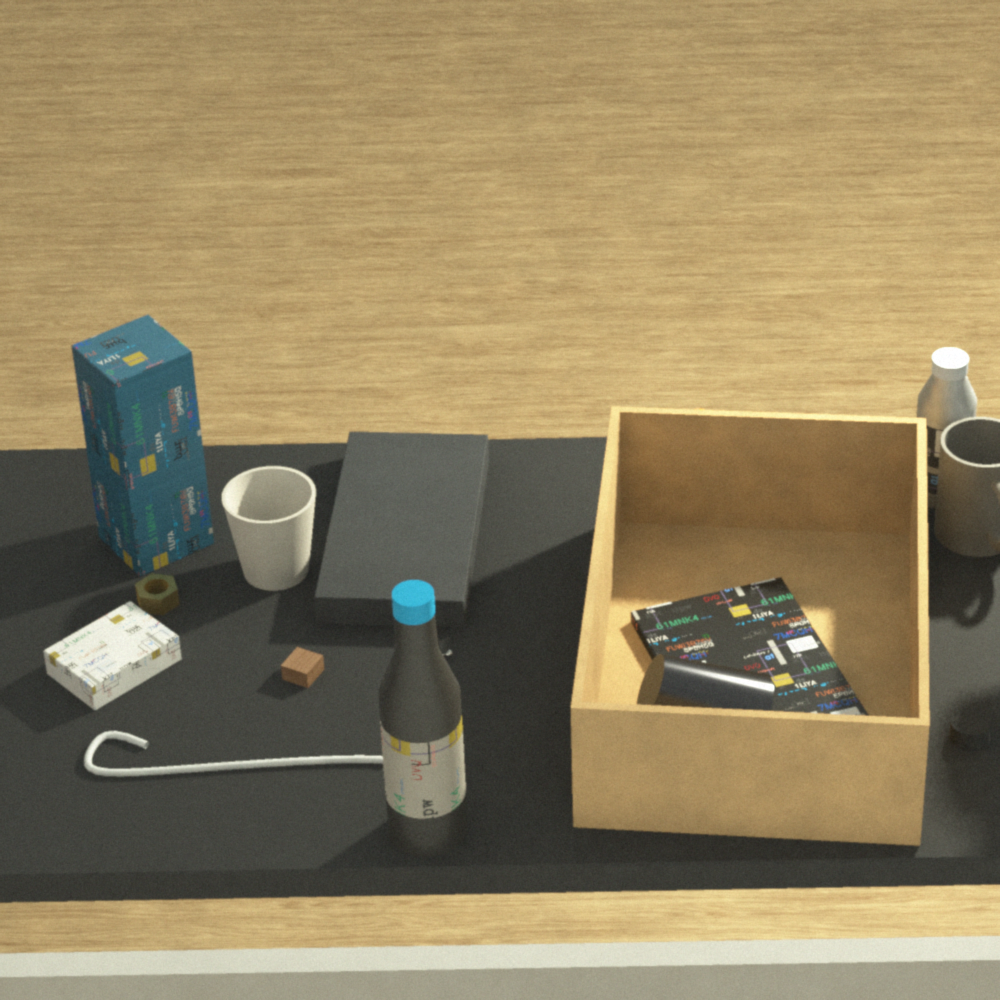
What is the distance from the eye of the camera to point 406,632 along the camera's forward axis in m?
2.07

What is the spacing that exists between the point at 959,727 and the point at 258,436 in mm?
1682

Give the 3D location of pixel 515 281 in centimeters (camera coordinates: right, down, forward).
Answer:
(2.2, -30.4, 404.9)

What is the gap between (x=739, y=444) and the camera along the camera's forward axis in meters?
2.43

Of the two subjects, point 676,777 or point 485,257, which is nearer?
point 676,777

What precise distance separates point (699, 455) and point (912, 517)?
18.4 cm

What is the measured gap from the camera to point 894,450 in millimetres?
2418

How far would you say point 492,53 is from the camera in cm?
457.1

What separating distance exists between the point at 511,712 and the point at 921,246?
194.3cm

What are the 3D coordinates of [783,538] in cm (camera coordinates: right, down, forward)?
(24.1, 3.3, 247.1)

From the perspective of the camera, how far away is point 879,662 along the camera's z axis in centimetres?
234.0

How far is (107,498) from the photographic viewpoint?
245.3 centimetres

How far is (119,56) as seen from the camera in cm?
460.1

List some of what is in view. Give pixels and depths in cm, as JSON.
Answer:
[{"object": "box", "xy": [112, 655], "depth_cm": 234.1}]

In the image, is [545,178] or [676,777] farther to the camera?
[545,178]

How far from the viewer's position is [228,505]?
2.42m

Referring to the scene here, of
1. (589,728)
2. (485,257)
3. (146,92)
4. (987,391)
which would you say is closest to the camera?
(589,728)

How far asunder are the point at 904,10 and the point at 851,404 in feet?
3.57
